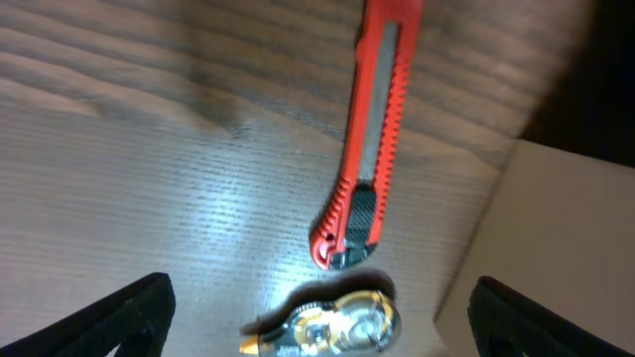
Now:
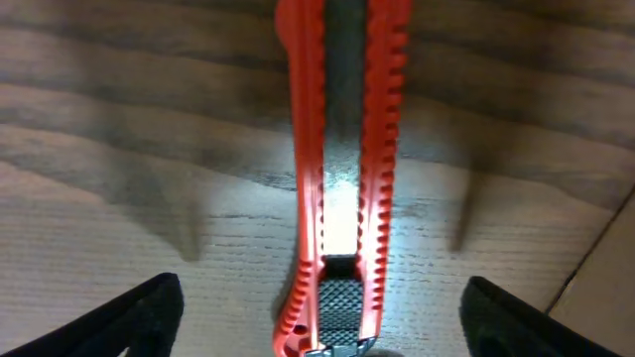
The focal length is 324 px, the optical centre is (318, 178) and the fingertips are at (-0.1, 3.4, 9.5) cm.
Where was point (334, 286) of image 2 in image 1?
[362, 195]
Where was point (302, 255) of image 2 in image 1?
[342, 177]
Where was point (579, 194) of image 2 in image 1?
[484, 159]
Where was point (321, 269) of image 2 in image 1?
[354, 187]
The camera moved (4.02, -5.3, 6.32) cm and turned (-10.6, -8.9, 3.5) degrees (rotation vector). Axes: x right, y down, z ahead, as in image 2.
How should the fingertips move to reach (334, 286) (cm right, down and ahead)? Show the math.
Match in image 1: (362, 195)
Lens distortion: small
Corrected for the turn = (362, 195) rotated by (10.6, 8.9, -3.5) degrees = (415, 130)
Disparity in y = 130 - 286 = -156 px
Pixels from centre = 130 - 178 = -48 px
Depth = (focal length · move down - pixels from centre · move ahead) / disparity = (324 · (-5.3) - (-48) · 6.32) / (-156) = (-1717.2 - (-303.36)) / (-156) = -1413.84 / (-156) = 9.1 cm
Right of the camera = (x - centre x) · depth / focal length = (334 - 318) · 9.1 / 324 = 0.4 cm
Down from the camera = (y - centre y) · depth / focal length = (286 - 178) · 9.1 / 324 = 3.0 cm
Offset = (right, down, depth) - fingertips = (0.4, 3.0, 9.1) - (-0.1, 3.4, 9.5) = (0.5, -0.4, -0.4) cm
Would the fingertips close on that exact spot? yes
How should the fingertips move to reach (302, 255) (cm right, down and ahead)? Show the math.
Match in image 1: (342, 177)
Lens distortion: small
Corrected for the turn = (342, 177) rotated by (10.6, 8.9, -3.5) degrees = (393, 112)
Disparity in y = 112 - 255 = -143 px
Pixels from centre = 112 - 178 = -66 px
Depth = (focal length · move down - pixels from centre · move ahead) / disparity = (324 · (-5.3) - (-66) · 6.32) / (-143) = (-1717.2 - (-417.12)) / (-143) = -1300.08 / (-143) = 9.1 cm
Right of the camera = (x - centre x) · depth / focal length = (302 - 318) · 9.1 / 324 = -0.4 cm
Down from the camera = (y - centre y) · depth / focal length = (255 - 178) · 9.1 / 324 = 2.2 cm
Offset = (right, down, depth) - fingertips = (-0.4, 2.2, 9.1) - (-0.1, 3.4, 9.5) = (-0.3, -1.2, -0.4) cm
Would the fingertips close on that exact spot? maybe
